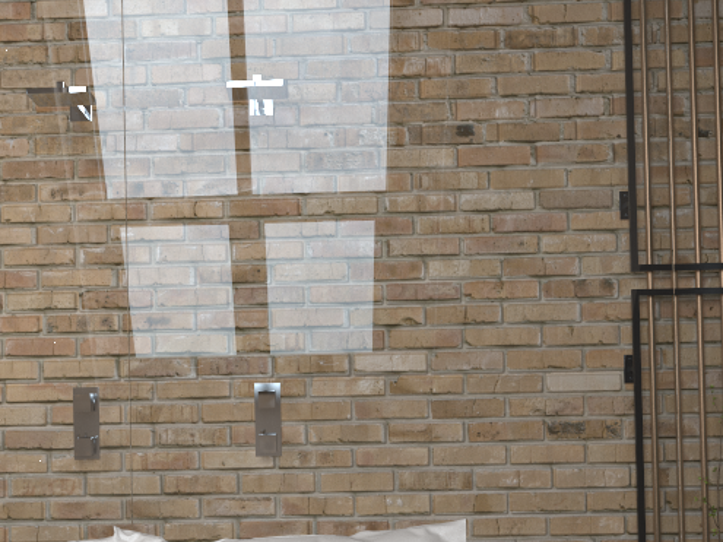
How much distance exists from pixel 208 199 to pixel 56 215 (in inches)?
15.9

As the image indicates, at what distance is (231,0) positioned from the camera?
3.44 meters

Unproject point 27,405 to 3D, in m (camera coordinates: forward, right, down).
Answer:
(3.32, -0.88, 0.35)

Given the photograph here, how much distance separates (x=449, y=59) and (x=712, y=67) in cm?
139

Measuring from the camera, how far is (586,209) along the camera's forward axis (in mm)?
3429

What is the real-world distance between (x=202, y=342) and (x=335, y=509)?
0.55 m

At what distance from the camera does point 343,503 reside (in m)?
3.33

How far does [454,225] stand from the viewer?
3.41 meters

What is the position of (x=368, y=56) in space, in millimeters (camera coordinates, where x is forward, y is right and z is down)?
(3441, 15, -557)

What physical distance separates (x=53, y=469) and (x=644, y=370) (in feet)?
5.09

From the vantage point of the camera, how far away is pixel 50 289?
3351 millimetres

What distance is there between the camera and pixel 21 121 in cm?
339

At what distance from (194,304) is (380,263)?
49 centimetres

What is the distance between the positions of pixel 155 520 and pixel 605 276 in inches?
52.1

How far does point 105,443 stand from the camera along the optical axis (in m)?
3.32

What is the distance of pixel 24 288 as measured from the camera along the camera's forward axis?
3347 millimetres

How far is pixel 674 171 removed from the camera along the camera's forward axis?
175 inches

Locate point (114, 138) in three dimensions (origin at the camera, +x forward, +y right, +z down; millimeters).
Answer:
(3394, -649, -350)
